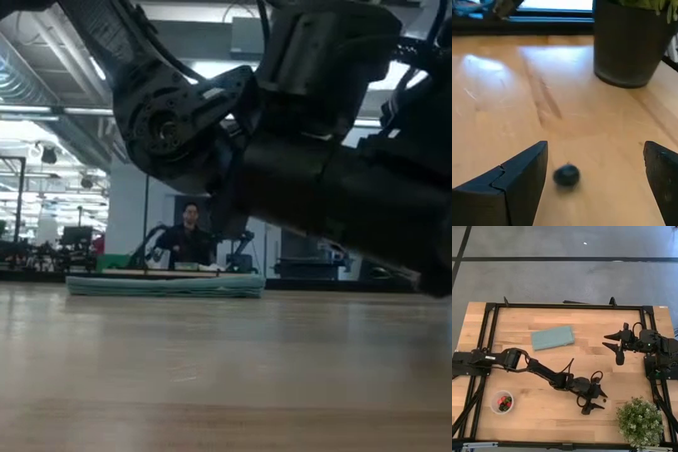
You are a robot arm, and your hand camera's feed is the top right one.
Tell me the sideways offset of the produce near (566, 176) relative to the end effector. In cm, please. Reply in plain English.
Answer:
About 1.7 centimetres left, I think.
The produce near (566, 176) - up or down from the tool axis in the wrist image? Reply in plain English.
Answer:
Needs to go down.
